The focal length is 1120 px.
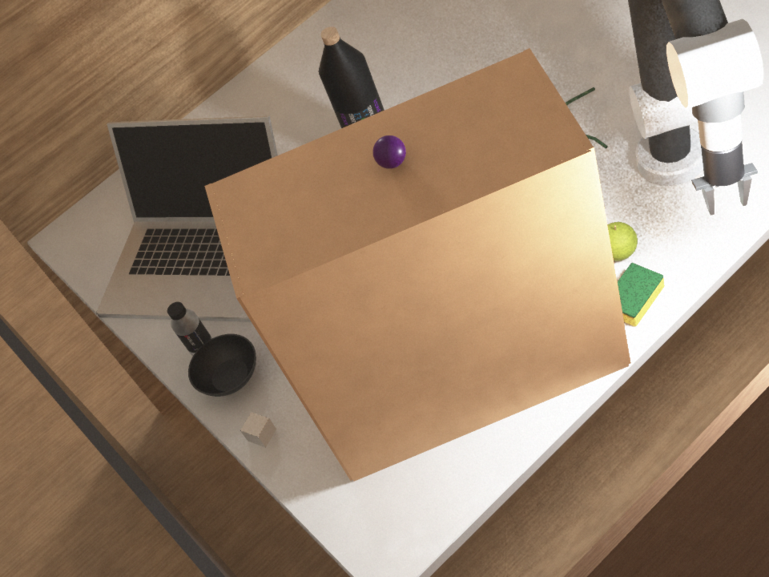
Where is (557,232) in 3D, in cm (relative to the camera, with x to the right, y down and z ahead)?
(22.7, -7.3, 147.8)

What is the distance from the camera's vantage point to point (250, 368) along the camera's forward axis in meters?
1.950

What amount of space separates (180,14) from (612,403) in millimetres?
1260

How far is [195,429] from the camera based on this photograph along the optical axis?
2797 millimetres

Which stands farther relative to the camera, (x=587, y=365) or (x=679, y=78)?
(x=587, y=365)

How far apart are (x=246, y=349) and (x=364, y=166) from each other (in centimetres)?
59.7

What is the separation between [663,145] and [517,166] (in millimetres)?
603

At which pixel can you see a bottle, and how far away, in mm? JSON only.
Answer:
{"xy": [187, 327], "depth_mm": 1943}

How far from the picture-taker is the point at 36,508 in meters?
2.782

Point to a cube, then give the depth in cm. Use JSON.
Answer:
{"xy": [258, 429], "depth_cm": 183.5}

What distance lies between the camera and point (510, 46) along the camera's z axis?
2.277m

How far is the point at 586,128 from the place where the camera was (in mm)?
2088

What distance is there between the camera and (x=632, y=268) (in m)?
1.835

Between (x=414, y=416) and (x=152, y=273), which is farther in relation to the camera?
(x=152, y=273)

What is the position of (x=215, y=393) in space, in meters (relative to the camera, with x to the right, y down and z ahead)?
(-0.285, 0.178, 1.897)

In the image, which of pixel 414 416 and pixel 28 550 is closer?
pixel 414 416

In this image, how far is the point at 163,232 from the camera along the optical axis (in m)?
2.203

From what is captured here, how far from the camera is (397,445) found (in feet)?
5.690

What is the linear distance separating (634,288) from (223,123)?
80.5 centimetres
